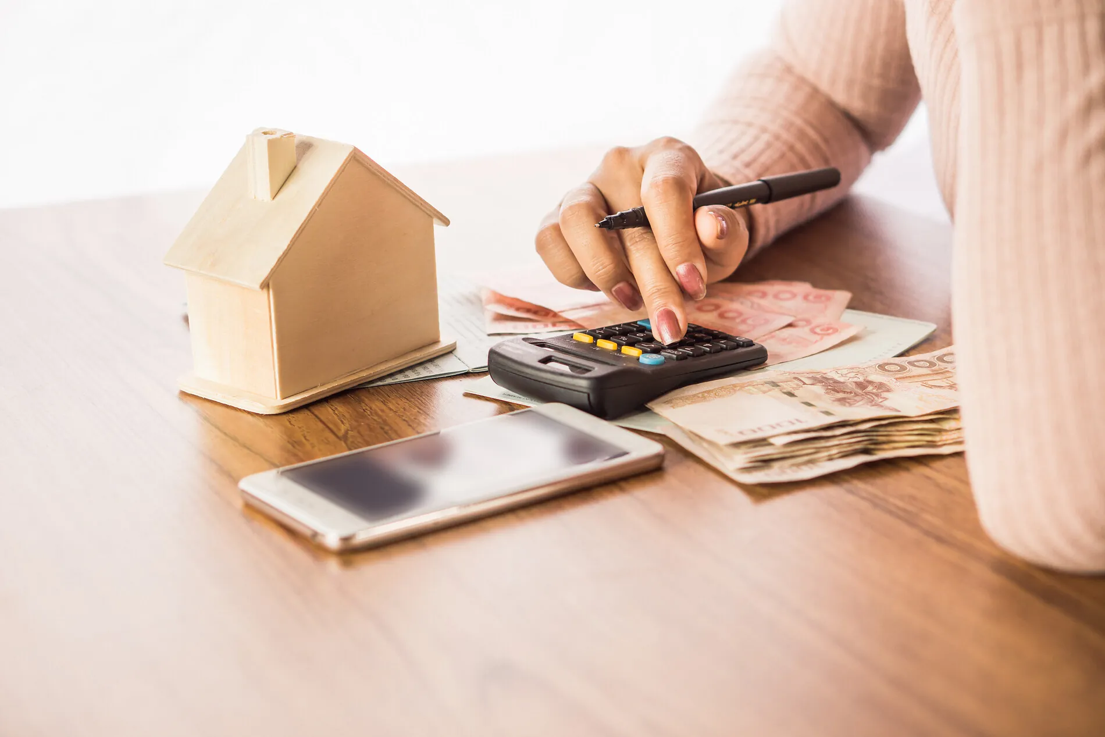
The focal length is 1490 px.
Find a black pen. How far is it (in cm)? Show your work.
Position in the image: (738, 196)
Edges: (595, 224), (838, 174)
Apparent span = √((838 - 595)² + (224 - 174)²) = 248 px
Real span ≈ 11.9 cm
Distance = focal length · real span / apparent span = 1490 · 11.9 / 248 = 71.5 cm
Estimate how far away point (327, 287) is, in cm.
58.1
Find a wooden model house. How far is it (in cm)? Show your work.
Position in the image: (306, 274)
Edges: (227, 402), (375, 164)
Apparent span = √((375 - 227)² + (402 - 164)²) = 280 px
Real span ≈ 10.9 cm
Distance = focal length · real span / apparent span = 1490 · 10.9 / 280 = 58.0 cm
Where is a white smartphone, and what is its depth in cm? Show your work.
Position in the image: (448, 477)
Edges: (245, 501), (660, 444)
Apparent span = √((660 - 245)² + (501 - 444)²) = 419 px
Real span ≈ 14.3 cm
Distance = focal length · real span / apparent span = 1490 · 14.3 / 419 = 50.9 cm
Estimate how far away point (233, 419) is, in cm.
56.8
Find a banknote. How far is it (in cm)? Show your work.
Position in the image: (811, 399)
Edges: (650, 408), (952, 381)
Apparent span = √((952 - 650)² + (408 - 381)²) = 303 px
Real span ≈ 11.5 cm
Distance = focal length · real span / apparent span = 1490 · 11.5 / 303 = 56.6 cm
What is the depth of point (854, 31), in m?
0.84
